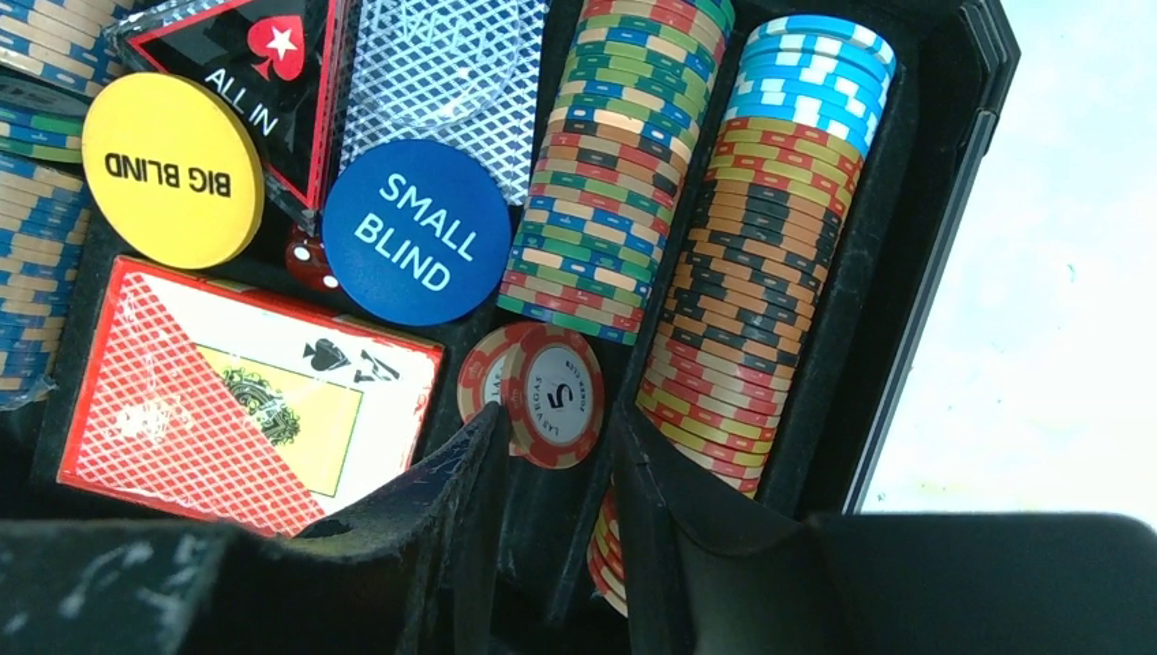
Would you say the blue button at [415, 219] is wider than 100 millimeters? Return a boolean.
false
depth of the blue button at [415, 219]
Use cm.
Somewhere near 15.4 centimeters.
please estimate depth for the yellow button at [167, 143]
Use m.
Maybe 0.144 meters.
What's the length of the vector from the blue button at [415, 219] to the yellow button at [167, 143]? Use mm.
My estimate is 62 millimeters.
